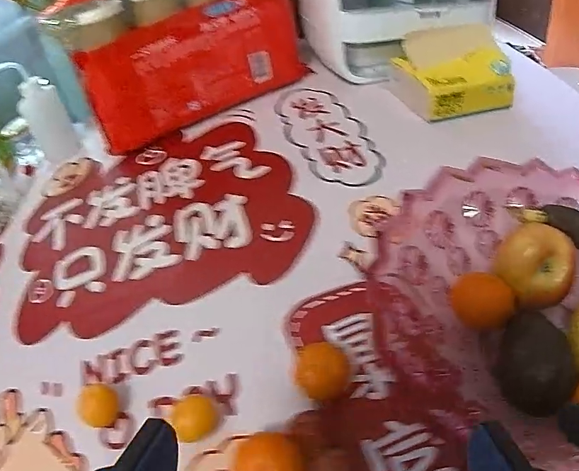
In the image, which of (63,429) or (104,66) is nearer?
(63,429)

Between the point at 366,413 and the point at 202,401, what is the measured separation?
0.11 m

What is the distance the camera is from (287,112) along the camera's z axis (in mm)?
535

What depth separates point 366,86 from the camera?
561mm

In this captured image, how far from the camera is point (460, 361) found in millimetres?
273

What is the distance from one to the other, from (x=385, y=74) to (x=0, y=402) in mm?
583

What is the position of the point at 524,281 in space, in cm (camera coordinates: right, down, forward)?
(16.3, 2.7, 26.9)

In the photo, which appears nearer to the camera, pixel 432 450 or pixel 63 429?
pixel 432 450

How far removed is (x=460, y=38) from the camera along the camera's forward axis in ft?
1.55

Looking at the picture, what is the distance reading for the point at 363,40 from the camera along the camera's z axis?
0.50 meters

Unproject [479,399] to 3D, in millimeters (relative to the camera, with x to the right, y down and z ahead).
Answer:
(124, 104, 249)

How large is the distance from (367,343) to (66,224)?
364mm

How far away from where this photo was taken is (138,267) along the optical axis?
15.42 inches

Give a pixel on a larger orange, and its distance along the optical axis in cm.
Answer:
(270, 464), 22.4 cm

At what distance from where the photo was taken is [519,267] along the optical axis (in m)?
0.27

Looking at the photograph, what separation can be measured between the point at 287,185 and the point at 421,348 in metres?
0.23

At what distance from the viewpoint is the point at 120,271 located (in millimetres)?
391

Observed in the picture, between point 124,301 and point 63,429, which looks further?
point 124,301
